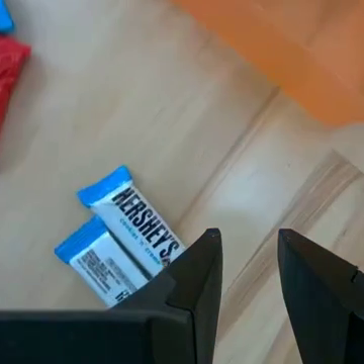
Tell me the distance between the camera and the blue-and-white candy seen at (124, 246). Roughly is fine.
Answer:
0.21 m
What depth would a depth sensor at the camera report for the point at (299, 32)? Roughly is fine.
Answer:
0.23 m
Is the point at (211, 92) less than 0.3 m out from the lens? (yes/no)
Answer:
yes
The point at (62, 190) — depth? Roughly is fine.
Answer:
0.22 m
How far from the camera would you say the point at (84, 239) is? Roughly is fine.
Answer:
0.21 m
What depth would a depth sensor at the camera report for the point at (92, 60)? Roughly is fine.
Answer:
0.22 m
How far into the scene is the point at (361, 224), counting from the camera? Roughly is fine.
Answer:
0.23 m
